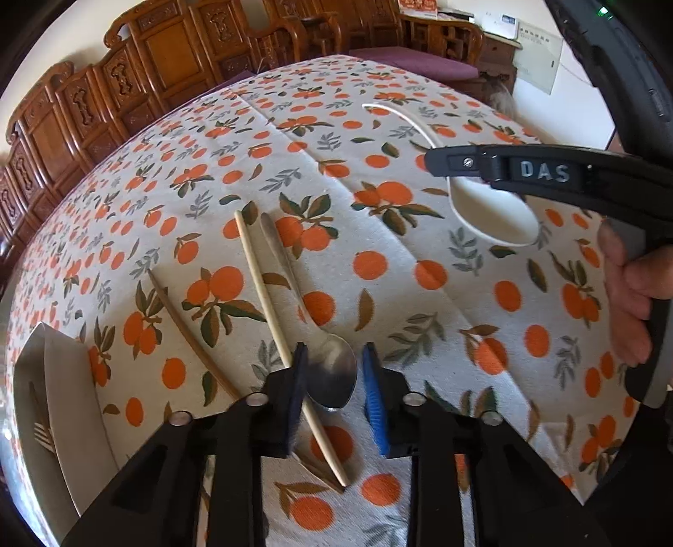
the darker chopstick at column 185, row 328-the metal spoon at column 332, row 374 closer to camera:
metal spoon
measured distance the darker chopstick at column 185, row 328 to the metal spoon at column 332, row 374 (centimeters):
10.2
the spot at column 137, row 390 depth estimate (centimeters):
12.8
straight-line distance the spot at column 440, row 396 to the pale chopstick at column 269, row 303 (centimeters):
10.8
